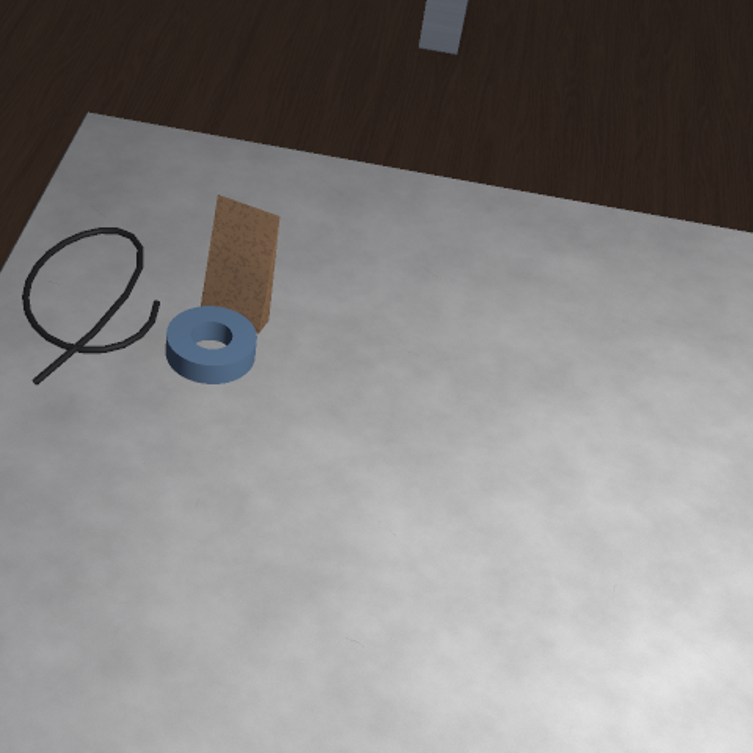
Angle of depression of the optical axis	42°
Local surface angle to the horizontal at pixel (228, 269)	80°
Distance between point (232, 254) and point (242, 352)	0.08 meters
